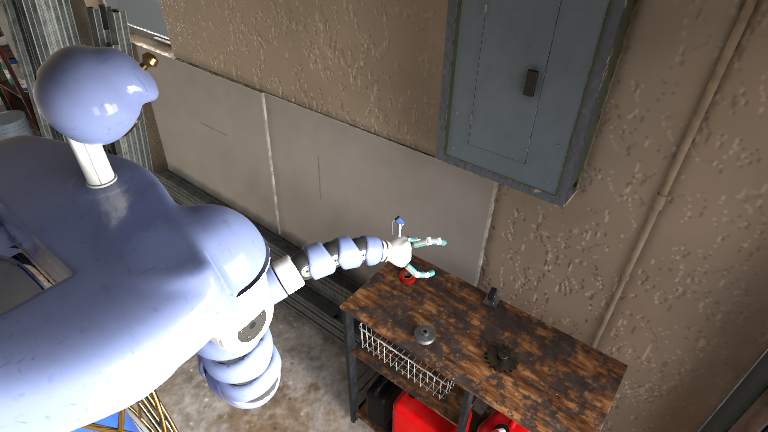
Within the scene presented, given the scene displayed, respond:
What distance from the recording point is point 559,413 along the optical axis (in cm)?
138.4

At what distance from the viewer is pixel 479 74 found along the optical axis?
141.4 cm

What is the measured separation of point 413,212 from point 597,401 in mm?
997

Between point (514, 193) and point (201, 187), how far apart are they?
229.2 centimetres

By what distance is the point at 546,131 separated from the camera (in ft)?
4.50

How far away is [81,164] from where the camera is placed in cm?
68.8

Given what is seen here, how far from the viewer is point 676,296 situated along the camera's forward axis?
4.914 ft

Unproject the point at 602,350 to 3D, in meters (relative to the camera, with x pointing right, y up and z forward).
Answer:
(0.842, -0.518, 1.799)

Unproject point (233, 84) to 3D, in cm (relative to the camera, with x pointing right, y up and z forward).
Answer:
(-78.1, 68.3, 242.4)

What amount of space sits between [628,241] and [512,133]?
0.52 m

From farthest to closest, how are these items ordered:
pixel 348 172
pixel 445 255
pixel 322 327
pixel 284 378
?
pixel 322 327 → pixel 284 378 → pixel 348 172 → pixel 445 255

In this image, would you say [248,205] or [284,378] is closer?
[284,378]

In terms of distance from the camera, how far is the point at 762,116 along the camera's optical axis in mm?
1128

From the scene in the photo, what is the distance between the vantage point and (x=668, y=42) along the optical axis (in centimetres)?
117.3

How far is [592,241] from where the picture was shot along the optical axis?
159.0 cm

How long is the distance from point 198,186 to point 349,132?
5.326 ft

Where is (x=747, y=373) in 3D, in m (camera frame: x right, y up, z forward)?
(0.964, -0.418, 1.238)

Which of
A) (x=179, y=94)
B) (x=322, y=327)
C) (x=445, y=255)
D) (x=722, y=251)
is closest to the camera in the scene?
(x=722, y=251)

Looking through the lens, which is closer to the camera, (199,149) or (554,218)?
(554,218)

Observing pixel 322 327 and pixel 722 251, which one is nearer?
pixel 722 251

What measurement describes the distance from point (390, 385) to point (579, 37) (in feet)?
5.03

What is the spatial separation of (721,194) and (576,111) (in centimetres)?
45.0

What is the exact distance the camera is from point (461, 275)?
2.03 m
